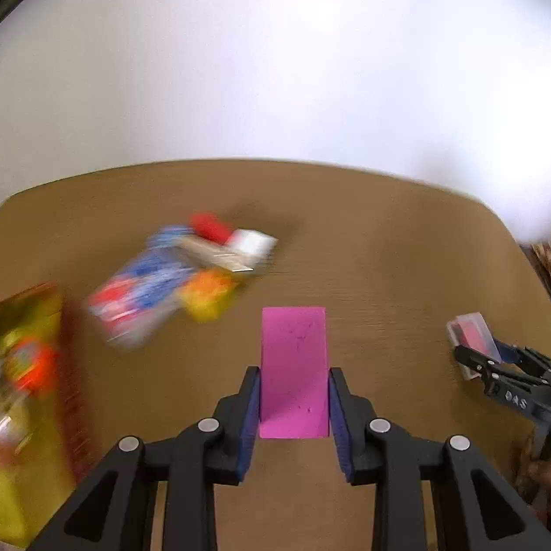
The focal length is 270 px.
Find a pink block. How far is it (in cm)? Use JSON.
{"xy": [294, 407], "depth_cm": 10.3}
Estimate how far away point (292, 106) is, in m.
0.374
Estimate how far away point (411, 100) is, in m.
0.364
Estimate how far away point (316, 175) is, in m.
0.417
